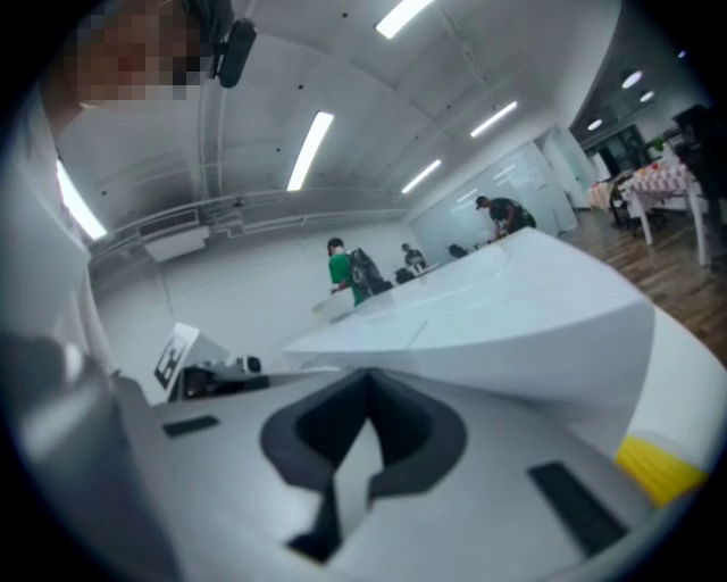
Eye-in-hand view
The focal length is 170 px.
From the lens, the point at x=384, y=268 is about 445.9 centimetres away.
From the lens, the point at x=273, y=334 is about 260.5 centimetres away.
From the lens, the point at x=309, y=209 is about 352.7 centimetres away.
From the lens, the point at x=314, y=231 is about 368.3 centimetres away.
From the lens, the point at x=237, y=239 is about 270.7 centimetres away.
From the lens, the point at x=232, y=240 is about 264.1 centimetres away.
